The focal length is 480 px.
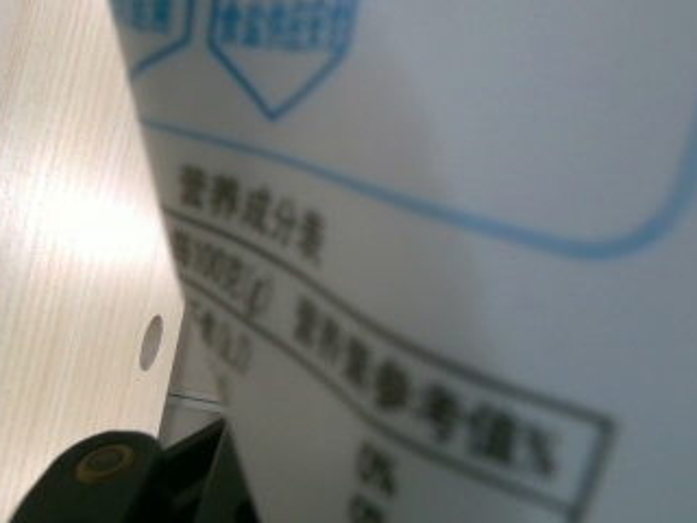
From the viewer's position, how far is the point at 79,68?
245 millimetres

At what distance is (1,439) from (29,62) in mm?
177

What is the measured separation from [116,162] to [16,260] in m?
0.102

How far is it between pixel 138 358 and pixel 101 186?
0.177 m

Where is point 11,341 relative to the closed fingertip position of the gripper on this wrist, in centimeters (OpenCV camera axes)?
(-17.3, 3.1, 11.8)

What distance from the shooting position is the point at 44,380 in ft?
0.869

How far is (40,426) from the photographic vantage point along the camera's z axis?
0.888 feet

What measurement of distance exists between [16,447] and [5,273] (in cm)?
9.9

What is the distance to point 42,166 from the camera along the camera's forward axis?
22.9 cm

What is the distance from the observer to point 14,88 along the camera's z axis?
0.200m

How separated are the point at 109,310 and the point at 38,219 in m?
0.118

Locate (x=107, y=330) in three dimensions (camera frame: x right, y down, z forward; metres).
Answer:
(-0.168, 0.048, 0.336)

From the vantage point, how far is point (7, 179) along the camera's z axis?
0.207m

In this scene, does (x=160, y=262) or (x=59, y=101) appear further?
(x=160, y=262)

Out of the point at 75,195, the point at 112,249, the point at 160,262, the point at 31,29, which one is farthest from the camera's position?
the point at 160,262

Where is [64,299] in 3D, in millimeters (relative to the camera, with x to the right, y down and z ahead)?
(-160, 21, 272)

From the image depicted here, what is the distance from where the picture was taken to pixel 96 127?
27.2 centimetres

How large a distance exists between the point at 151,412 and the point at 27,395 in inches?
9.49

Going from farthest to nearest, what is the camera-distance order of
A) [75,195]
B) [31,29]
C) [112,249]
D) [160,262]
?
[160,262], [112,249], [75,195], [31,29]

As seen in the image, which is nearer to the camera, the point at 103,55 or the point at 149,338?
the point at 103,55

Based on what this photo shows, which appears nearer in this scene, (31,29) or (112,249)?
(31,29)

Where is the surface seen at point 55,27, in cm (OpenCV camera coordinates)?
(-13.3, -10.7, 22.0)

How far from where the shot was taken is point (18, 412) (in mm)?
246

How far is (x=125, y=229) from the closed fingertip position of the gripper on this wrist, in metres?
0.282

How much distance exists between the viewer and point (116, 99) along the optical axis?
0.288 meters

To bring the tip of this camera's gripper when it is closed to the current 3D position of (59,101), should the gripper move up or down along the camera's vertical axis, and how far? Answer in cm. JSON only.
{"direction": "up", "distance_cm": 8.4}
